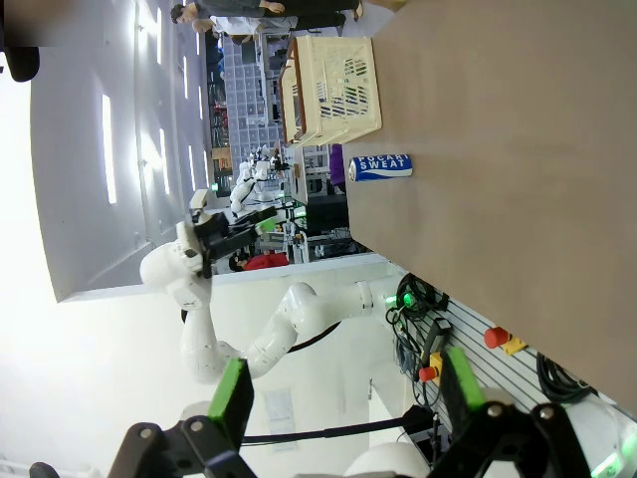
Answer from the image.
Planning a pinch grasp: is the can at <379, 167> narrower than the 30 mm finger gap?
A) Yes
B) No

B

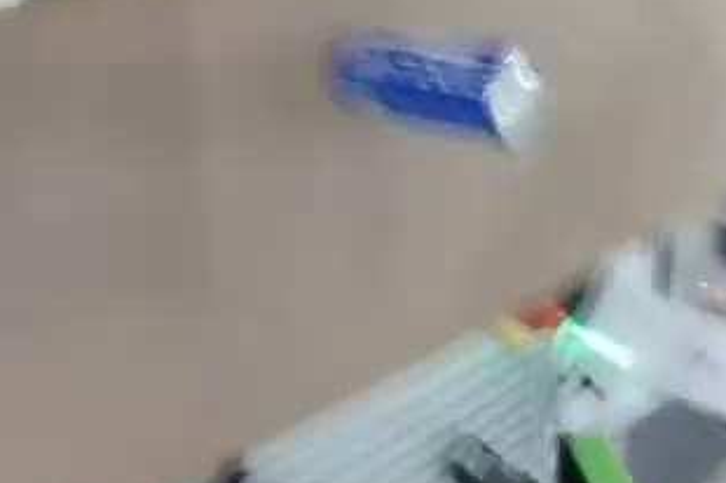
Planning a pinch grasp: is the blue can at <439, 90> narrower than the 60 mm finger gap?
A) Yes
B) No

A

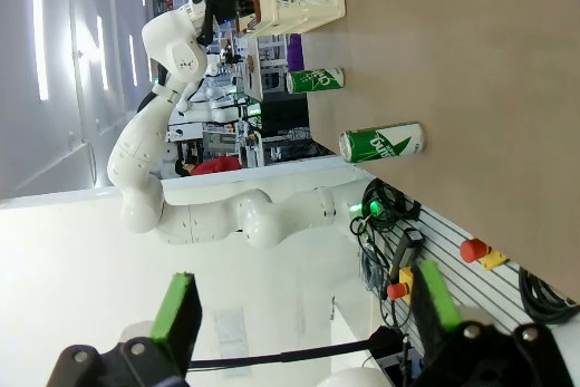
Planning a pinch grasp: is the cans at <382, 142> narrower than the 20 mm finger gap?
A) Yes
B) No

B

